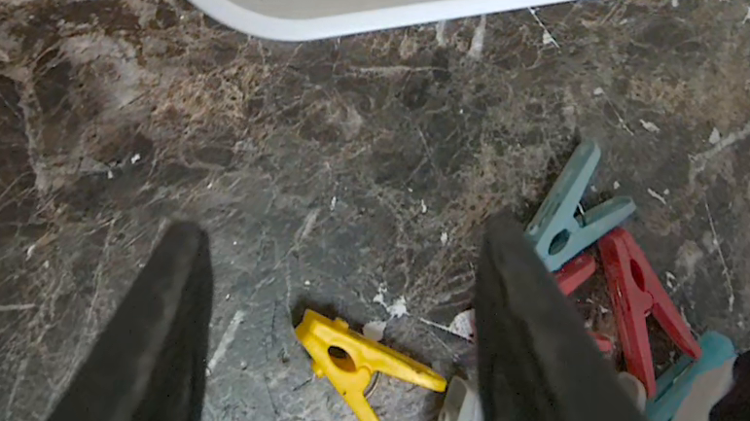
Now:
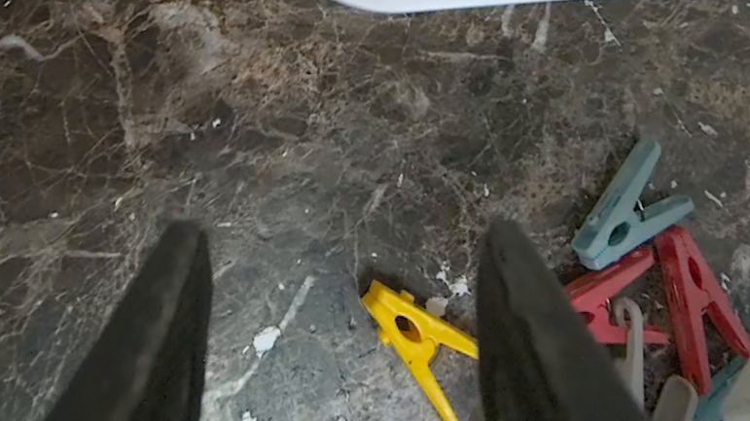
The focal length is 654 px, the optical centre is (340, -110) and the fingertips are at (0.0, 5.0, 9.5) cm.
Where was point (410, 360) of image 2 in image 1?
[345, 391]
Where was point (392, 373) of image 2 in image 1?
[329, 404]
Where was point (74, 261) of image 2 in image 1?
out of view
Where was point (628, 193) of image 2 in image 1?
[569, 199]
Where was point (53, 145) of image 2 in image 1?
out of view
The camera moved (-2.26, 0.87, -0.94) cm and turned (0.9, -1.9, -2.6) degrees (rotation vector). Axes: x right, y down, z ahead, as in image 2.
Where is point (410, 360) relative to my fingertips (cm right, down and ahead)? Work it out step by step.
Match in image 1: (345, 391)
Lens distortion: small
Without the rotation = (345, 391) rotated by (-0.9, 1.9, 2.6) degrees = (344, 408)
Disparity in x = 344 − 410 = -66 px
Pixels from centre = 344 − 340 = 4 px
Depth = (focal length × move right − pixels from centre × move ahead) / disparity = (654 × (-2.26) − 4 × (-0.94)) / (-66) = (-1478.04 − (-3.76)) / (-66) = -1474.28 / (-66) = 22.3 cm
Right of the camera ≈ 2.4 cm
Down from the camera ≈ 15.0 cm
From the fingertips = (right, down, depth) − fingertips = (2.4, 15.0, 22.3) − (0.0, 5.0, 9.5) = (2.4, 10.0, 12.8) cm
Between the fingers? no
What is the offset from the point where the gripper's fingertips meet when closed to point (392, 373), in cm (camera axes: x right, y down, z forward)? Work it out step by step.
Match in image 1: (329, 404)
Lens distortion: small
Without the rotation = (329, 404) rotated by (-0.9, 1.9, 2.6) degrees = (327, 420)
Disparity in x = 327 − 392 = -65 px
Pixels from centre = 327 − 340 = -13 px
Depth = (focal length × move right − pixels from centre × move ahead) / disparity = (654 × (-2.26) − (-13) × (-0.94)) / (-65) = (-1478.04 − 12.22) / (-65) = -1490.26 / (-65) = 22.9 cm
Right of the camera ≈ 1.8 cm
Down from the camera ≈ 15.9 cm
From the fingertips = (right, down, depth) − fingertips = (1.8, 15.9, 22.9) − (0.0, 5.0, 9.5) = (1.8, 10.9, 13.4) cm
Between the fingers? no
